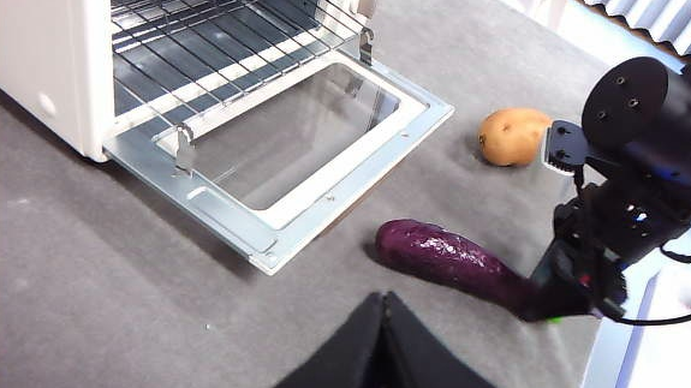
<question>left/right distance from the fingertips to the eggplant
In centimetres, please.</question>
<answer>For the fingers to line up with the eggplant, the hand should shift 3.2 centimetres right.</answer>
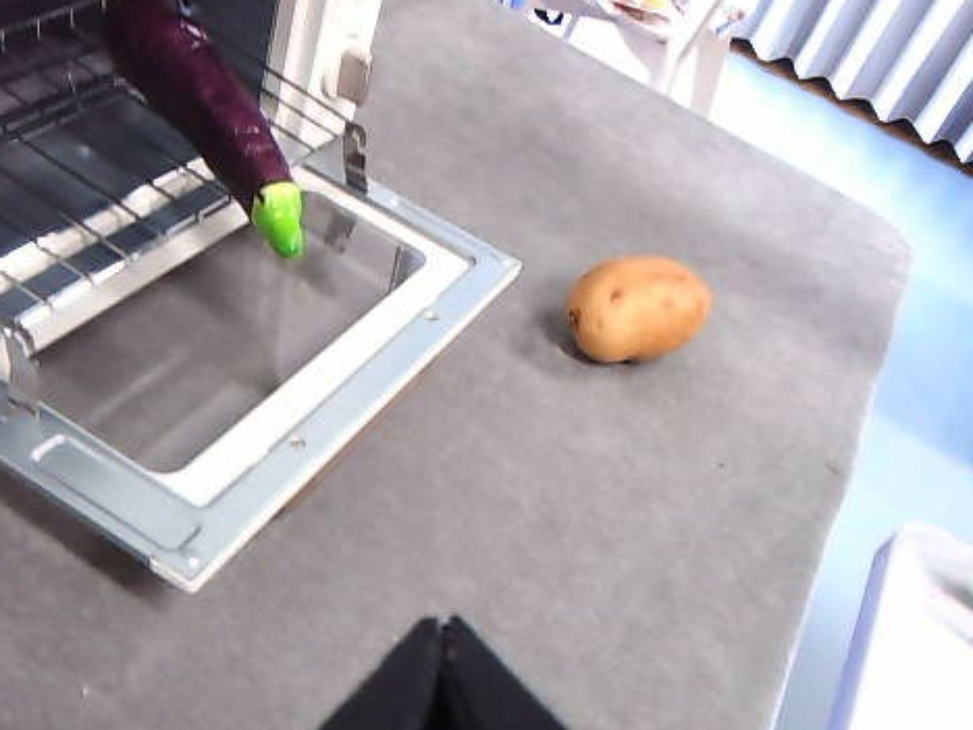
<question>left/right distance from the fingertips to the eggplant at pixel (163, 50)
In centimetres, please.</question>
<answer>For the fingers to line up with the eggplant, the hand should shift 13.3 centimetres left.</answer>
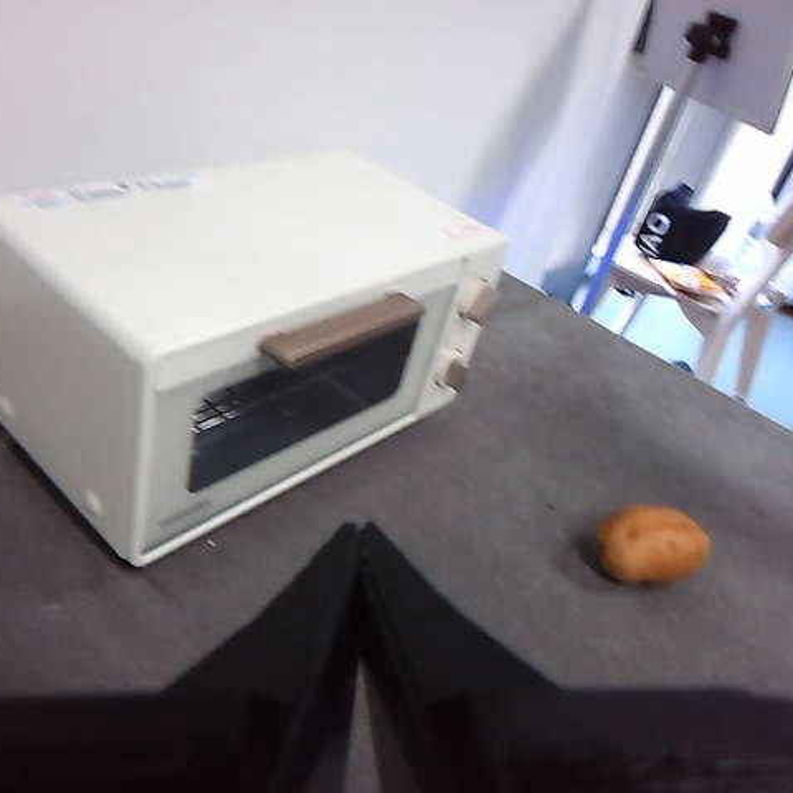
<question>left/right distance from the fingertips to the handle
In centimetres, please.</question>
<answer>For the fingers to line up with the handle, the hand should shift 3.6 centimetres left.</answer>
